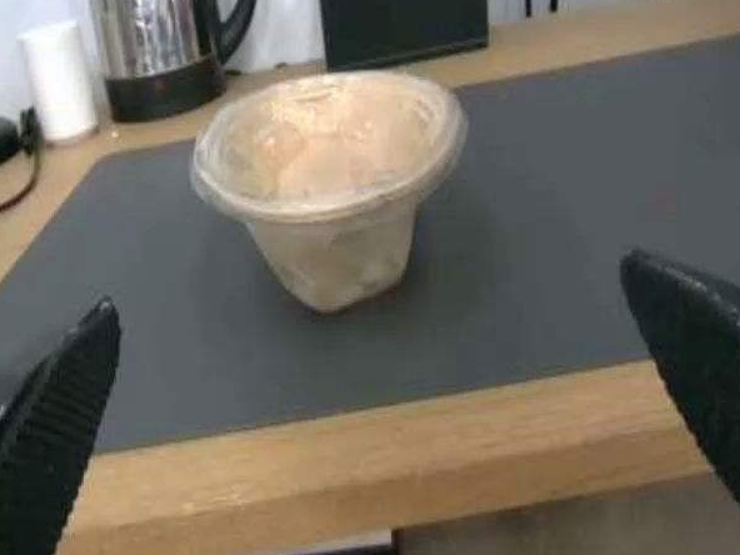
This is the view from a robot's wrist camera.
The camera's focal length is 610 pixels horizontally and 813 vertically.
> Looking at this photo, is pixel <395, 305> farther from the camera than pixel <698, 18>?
Nope.
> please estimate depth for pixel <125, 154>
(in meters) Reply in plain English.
I'd estimate 0.613 m.
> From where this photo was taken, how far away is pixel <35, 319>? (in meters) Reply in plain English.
Its depth is about 0.359 m.
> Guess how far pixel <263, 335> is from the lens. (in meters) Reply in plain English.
Roughly 0.312 m.
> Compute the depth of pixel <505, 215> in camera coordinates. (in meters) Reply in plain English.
Depth: 0.382 m.
